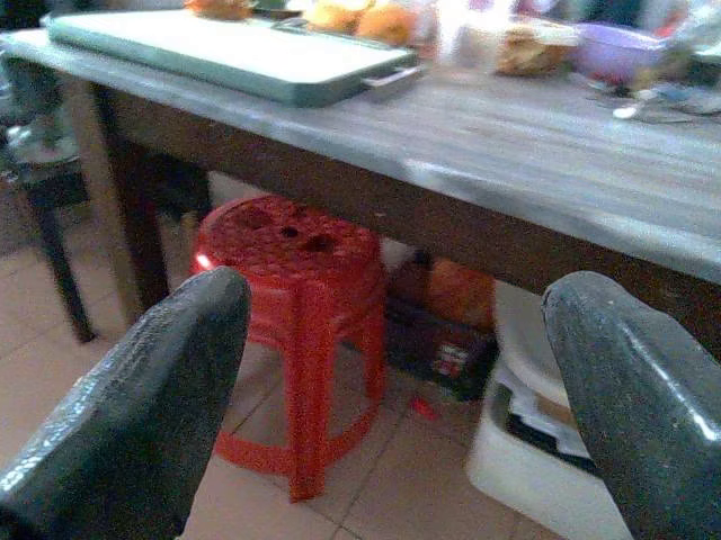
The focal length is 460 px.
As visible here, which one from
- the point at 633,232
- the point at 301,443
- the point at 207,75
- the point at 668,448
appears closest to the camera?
the point at 668,448

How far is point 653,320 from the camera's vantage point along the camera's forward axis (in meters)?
0.07

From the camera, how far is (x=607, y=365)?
0.245ft

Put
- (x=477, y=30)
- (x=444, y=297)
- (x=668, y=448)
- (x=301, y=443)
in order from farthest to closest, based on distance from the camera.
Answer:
(x=444, y=297) > (x=301, y=443) > (x=477, y=30) > (x=668, y=448)

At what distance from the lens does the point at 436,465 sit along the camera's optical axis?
85.0cm

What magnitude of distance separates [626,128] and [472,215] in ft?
0.75

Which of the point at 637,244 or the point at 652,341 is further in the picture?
the point at 637,244

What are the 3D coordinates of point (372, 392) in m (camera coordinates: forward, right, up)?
(0.924, 0.016, -0.262)

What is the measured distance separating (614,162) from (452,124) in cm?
14.2

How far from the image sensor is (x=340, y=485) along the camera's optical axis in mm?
807

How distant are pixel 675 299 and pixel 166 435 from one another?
335mm

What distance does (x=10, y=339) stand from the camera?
3.177 ft

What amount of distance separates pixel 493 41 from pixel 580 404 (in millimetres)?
635

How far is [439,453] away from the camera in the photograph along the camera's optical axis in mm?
865

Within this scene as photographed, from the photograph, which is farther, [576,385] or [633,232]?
[633,232]

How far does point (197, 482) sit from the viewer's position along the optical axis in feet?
0.25

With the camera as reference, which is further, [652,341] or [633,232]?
[633,232]

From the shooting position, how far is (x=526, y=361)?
685 mm

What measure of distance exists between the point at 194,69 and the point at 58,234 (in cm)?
61.2

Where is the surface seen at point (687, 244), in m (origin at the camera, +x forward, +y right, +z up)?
(0.276, 0.197, 0.012)

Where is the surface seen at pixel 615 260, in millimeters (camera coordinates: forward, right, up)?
(314, 174, 2)

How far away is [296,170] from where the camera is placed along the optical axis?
1.416 ft

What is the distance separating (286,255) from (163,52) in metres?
0.29
